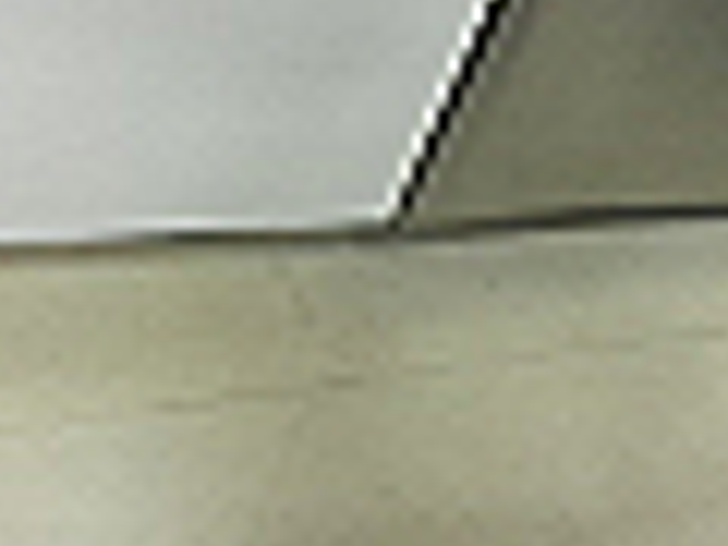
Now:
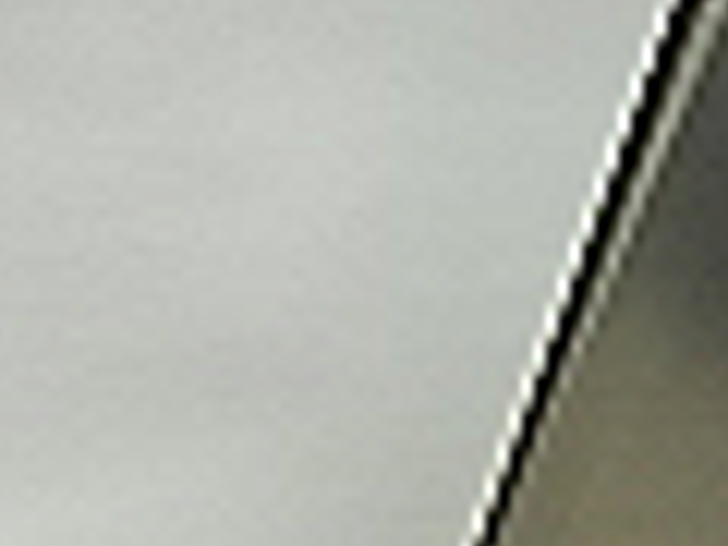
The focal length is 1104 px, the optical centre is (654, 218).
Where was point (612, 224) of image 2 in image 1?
out of view
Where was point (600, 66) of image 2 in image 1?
out of view
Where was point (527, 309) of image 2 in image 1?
out of view
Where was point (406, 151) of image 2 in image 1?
out of view
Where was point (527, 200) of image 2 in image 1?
out of view
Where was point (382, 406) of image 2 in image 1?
out of view
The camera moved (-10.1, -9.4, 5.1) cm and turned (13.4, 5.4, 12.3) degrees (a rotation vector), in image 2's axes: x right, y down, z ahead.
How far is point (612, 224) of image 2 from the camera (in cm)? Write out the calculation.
Match in image 1: out of view, so can't triangulate
Estimated depth ≈ 62.6 cm
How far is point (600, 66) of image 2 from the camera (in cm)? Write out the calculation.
Match in image 1: out of view, so can't triangulate
Estimated depth ≈ 55.3 cm
